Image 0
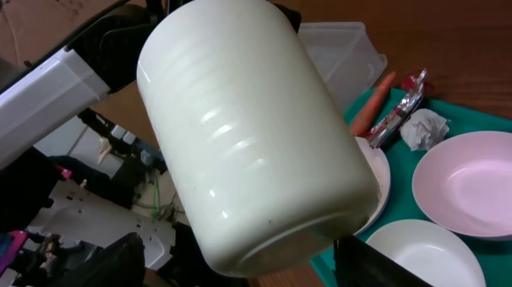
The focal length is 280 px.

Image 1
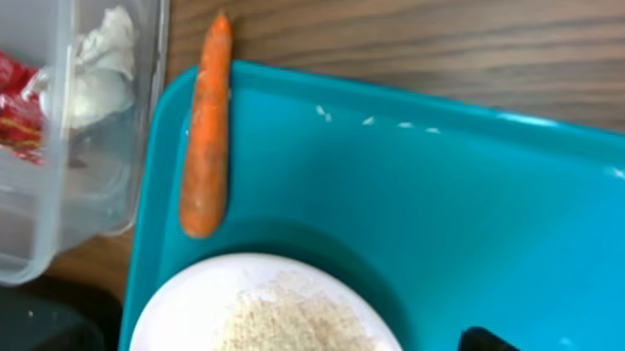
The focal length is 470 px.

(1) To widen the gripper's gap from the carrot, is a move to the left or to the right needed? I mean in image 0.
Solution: left
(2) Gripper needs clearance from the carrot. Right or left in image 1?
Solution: right
